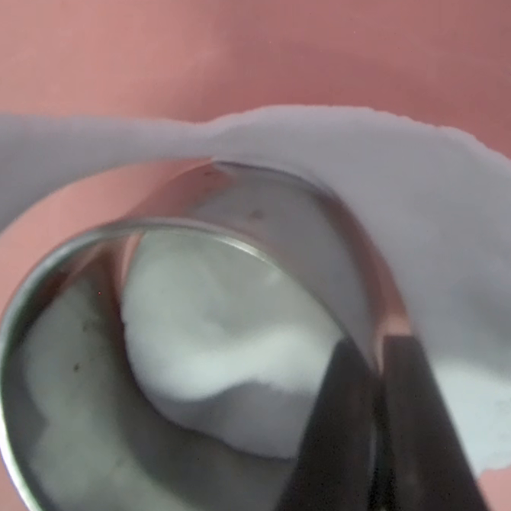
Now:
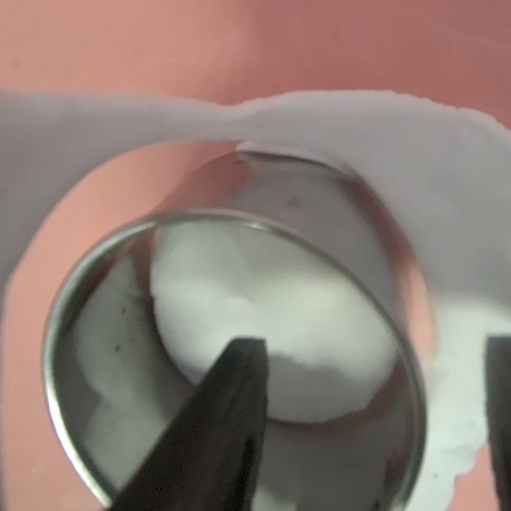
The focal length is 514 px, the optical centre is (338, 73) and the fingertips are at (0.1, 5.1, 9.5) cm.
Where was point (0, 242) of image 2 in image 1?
out of view
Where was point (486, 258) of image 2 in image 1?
[467, 283]
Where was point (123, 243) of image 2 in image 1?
[79, 254]
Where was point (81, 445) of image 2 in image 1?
[28, 471]
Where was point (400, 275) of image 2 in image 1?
[374, 298]
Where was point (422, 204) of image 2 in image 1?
[400, 224]
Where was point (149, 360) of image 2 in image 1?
[111, 381]
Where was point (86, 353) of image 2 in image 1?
[37, 373]
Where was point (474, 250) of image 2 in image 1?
[454, 274]
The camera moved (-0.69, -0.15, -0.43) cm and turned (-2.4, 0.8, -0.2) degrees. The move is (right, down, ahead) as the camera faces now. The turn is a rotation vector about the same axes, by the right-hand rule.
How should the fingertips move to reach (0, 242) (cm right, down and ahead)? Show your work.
Same point in image 1: out of view, so can't triangulate
Estimated depth ≈ 13.5 cm
Right of the camera ≈ -8.9 cm
Down from the camera ≈ 4.2 cm
Offset = (right, down, depth) - fingertips = (-8.9, 4.2, 13.5) - (0.1, 5.1, 9.5) = (-9.0, -0.9, 4.0) cm
Would the fingertips close on that exact spot? no
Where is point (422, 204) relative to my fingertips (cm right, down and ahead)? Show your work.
Same point in image 1: (400, 224)
Lens distortion: small
With the camera's turn undone = (400, 224) rotated by (2.4, -0.8, 0.2) degrees = (392, 201)
Shift in x = 392 - 422 = -30 px
Pixels from centre = 392 - 338 = 54 px
Depth = (focal length * move right - pixels from centre * move ahead) / shift = (514 * (-0.69) - 54 * (-0.43)) / (-30) = (-354.66 - (-23.22)) / (-30) = -331.44 / (-30) = 11.0 cm
Right of the camera ≈ 1.8 cm
Down from the camera ≈ 2.6 cm
Offset = (right, down, depth) - fingertips = (1.8, 2.6, 11.0) - (0.1, 5.1, 9.5) = (1.7, -2.5, 1.5) cm
Would the fingertips close on that exact spot? no
